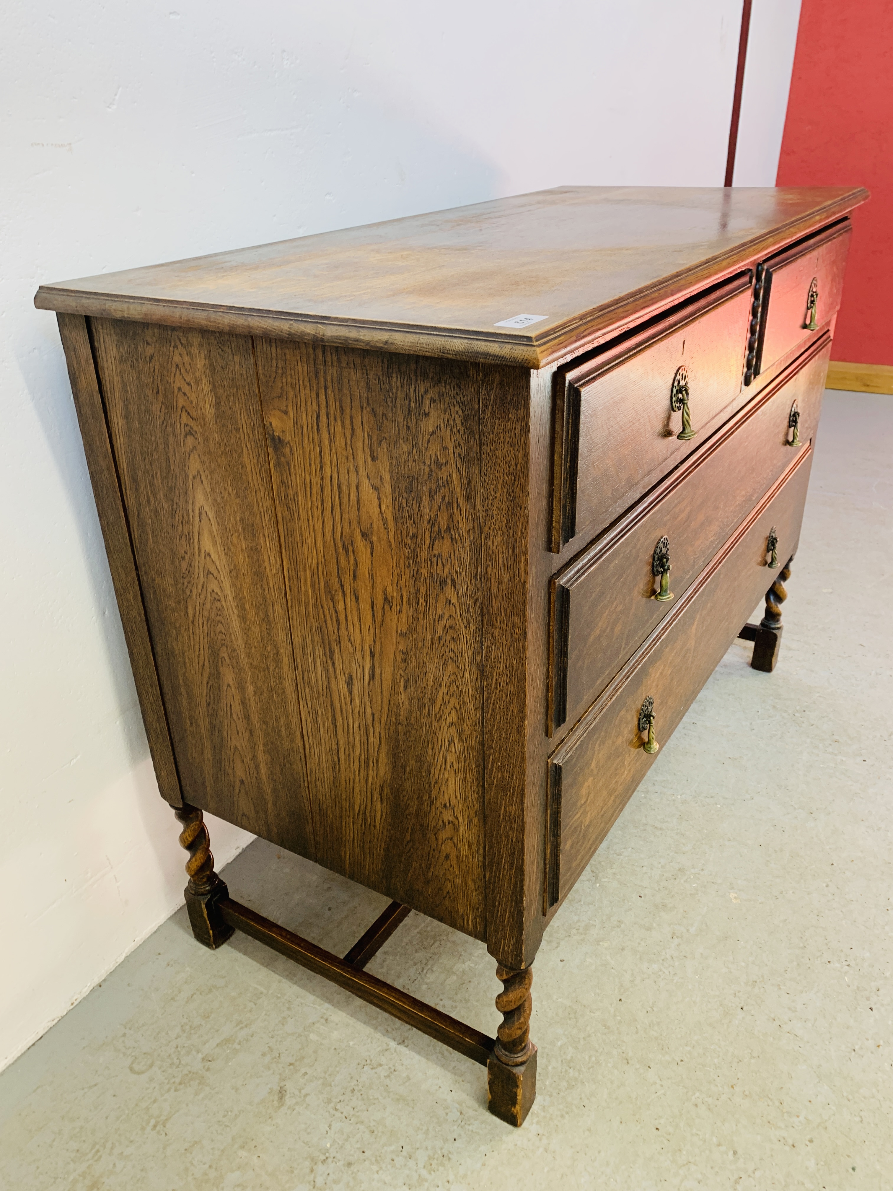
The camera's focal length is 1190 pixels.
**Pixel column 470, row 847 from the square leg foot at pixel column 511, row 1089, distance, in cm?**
about 31.4 cm

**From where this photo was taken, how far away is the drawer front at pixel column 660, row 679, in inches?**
about 55.6 in

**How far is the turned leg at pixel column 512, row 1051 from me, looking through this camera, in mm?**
about 1283 mm

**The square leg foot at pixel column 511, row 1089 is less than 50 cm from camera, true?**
no

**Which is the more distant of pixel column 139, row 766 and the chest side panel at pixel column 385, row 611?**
pixel column 139, row 766

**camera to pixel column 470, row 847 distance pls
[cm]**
about 118.7 cm

